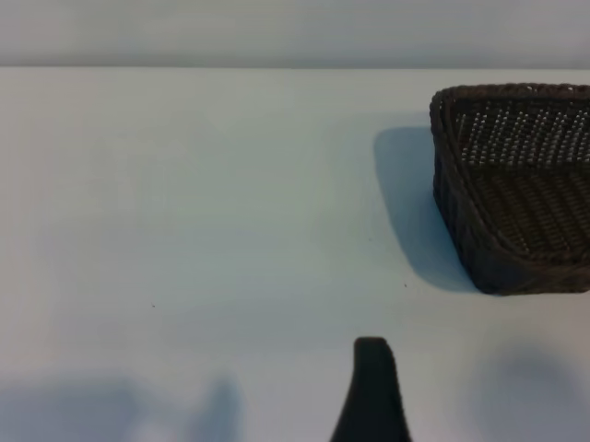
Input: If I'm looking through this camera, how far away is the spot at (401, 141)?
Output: Roughly 50.0 centimeters.
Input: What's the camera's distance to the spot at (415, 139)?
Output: Close to 50.4 centimeters.
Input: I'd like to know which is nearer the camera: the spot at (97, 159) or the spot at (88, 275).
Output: The spot at (88, 275) is in front.
